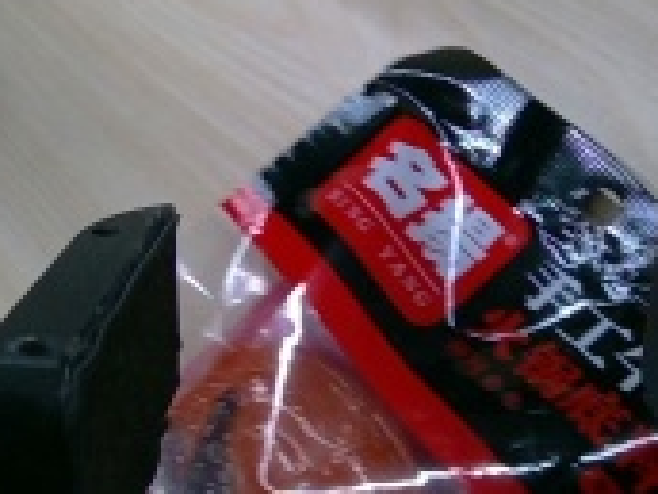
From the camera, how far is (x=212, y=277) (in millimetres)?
195

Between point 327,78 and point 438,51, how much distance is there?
0.097 feet

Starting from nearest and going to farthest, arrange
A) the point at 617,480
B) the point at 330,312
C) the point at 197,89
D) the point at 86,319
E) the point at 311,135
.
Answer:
the point at 86,319 → the point at 617,480 → the point at 330,312 → the point at 311,135 → the point at 197,89

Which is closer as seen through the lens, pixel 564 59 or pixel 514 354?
pixel 514 354

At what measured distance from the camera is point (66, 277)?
0.272 feet

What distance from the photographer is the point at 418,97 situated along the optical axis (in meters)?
0.19

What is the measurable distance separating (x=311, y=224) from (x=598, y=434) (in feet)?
0.23

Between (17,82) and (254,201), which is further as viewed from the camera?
(17,82)

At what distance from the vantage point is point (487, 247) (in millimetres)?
167

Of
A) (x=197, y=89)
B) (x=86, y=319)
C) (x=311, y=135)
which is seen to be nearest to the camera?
(x=86, y=319)

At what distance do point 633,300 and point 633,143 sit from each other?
0.04 metres

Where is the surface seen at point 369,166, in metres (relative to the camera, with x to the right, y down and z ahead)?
(0.009, -0.018, 0.180)

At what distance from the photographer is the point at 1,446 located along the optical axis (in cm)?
7.0

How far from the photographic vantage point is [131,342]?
83 mm

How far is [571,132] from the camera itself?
0.570ft

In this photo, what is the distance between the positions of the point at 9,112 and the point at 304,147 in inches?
3.82

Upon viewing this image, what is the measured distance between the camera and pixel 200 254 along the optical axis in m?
0.20

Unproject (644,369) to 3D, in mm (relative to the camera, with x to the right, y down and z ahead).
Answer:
(38, 15, 100)

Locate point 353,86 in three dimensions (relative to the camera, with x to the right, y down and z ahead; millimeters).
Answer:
(6, -39, 202)

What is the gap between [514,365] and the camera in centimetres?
15.6

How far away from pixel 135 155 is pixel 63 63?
4.2cm

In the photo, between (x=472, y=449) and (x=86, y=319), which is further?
(x=472, y=449)
